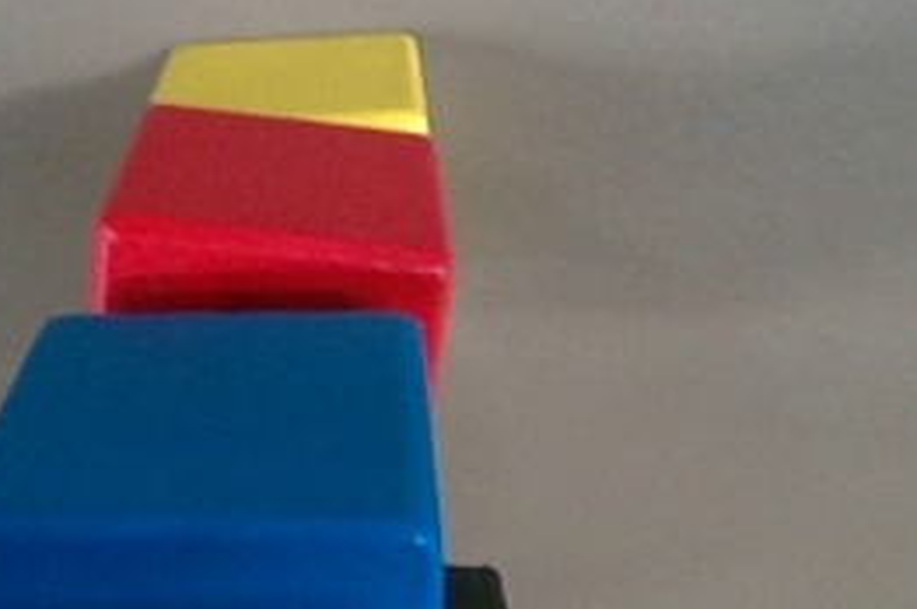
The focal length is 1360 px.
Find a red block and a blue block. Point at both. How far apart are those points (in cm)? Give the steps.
Red block: at (236, 211), depth ~ 19.3 cm
Blue block: at (190, 537), depth ~ 12.9 cm
Offset in the image plane ~ 2.8 cm
Depth offset = 19.3 - 12.9 = 6.4 cm
Distance = sqrt(offset in the image plane**2 + depth offset**2) = sqrt(2.8**2 + 6.4**2) = 7.0 cm
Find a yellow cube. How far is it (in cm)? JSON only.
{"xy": [323, 78], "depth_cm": 25.2}
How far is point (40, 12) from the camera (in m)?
0.27
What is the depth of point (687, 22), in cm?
27.0
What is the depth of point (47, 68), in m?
0.28
